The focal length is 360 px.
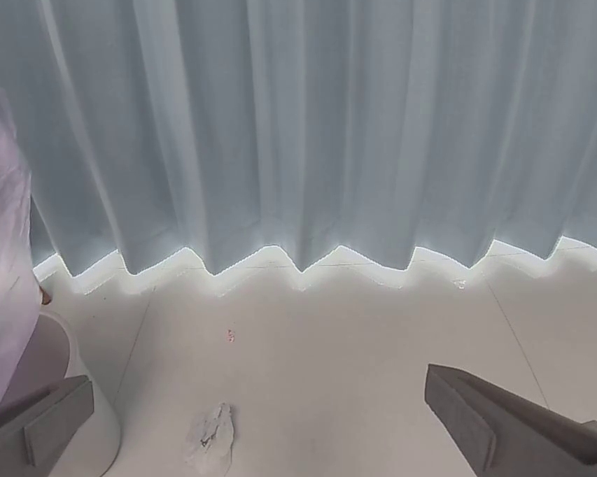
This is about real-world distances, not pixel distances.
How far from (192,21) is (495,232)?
3.063 feet

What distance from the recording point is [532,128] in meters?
0.726

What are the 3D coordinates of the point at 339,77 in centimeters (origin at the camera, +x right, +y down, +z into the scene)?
(8.6, -32.0, 68.7)

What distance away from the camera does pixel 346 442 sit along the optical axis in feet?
2.001

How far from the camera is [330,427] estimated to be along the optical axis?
24.96 inches

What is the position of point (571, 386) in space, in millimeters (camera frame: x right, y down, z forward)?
(590, 325, 663)

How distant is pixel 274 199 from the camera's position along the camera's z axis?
0.898 meters

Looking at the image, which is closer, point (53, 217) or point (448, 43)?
point (448, 43)

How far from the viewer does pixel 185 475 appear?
1.793ft

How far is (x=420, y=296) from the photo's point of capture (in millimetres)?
913

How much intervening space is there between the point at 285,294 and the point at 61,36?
76.3 centimetres

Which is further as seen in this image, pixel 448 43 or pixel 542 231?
pixel 542 231

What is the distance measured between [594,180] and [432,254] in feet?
1.568

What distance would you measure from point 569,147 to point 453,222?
0.339m

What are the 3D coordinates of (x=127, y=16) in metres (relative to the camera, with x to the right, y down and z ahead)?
(-0.329, -0.431, 0.582)

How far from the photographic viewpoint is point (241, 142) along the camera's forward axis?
77.0 cm

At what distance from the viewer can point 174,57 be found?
0.547m

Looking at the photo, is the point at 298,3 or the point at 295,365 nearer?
the point at 298,3

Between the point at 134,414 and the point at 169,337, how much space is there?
0.205m

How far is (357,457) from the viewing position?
1.916 feet

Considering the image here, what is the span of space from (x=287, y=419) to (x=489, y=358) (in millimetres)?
454
